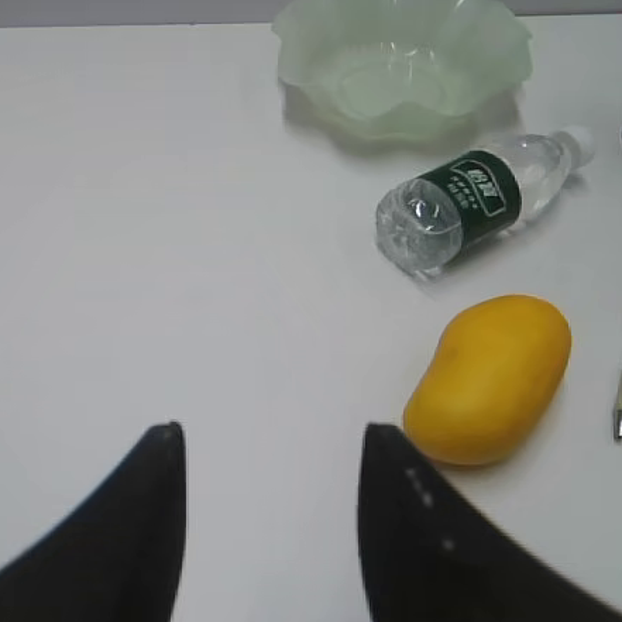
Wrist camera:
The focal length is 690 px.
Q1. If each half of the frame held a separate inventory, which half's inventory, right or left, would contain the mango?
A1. right

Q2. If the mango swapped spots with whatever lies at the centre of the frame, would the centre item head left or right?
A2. right

